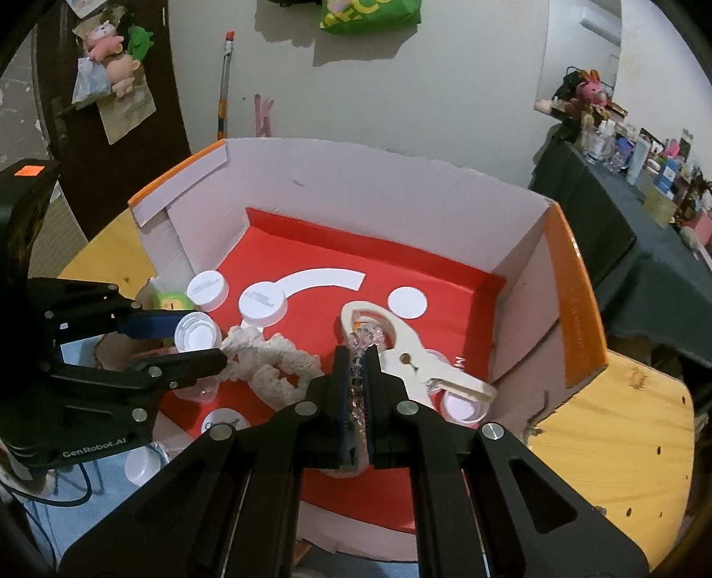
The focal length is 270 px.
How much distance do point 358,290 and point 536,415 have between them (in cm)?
16.7

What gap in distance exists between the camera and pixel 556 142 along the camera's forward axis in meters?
0.628

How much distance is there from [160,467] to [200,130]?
1645mm

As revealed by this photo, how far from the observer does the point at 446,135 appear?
2.837ft

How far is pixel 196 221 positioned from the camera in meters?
0.209

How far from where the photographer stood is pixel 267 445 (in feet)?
0.199

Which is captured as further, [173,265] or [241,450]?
[173,265]

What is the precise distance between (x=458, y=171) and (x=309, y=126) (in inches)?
42.51

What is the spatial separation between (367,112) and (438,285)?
94.5cm

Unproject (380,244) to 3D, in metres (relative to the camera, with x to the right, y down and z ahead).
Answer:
(0.023, -0.033, 0.235)

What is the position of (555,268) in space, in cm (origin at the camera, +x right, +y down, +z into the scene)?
(11.8, -0.9, 12.9)

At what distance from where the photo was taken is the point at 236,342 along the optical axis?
0.529ft

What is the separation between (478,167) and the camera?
2.964ft

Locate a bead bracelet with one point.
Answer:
(362,344)

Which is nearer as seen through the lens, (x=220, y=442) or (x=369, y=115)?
(x=220, y=442)

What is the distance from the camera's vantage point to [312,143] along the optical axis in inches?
7.51

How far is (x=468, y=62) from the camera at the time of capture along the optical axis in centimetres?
63.2
